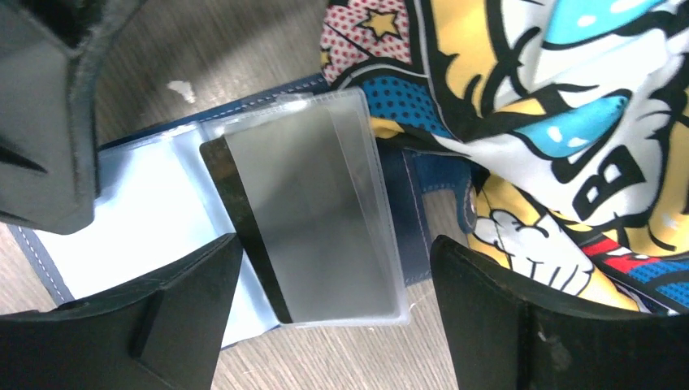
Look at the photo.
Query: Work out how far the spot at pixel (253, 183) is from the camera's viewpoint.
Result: 13.1 cm.
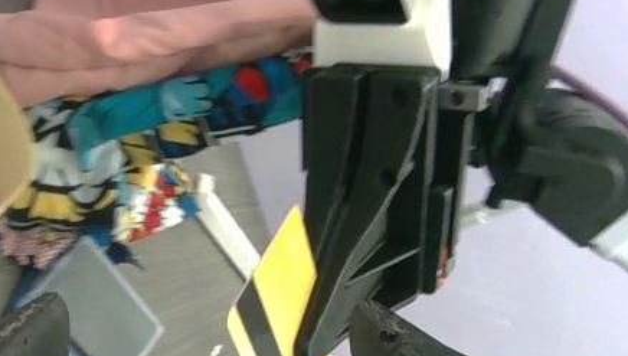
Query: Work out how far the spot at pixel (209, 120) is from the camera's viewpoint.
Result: 38.1 cm.
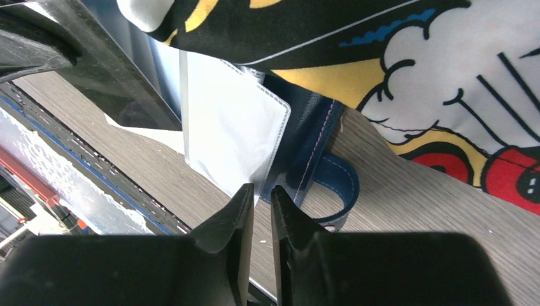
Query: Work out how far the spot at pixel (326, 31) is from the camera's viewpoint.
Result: 7.1 cm.
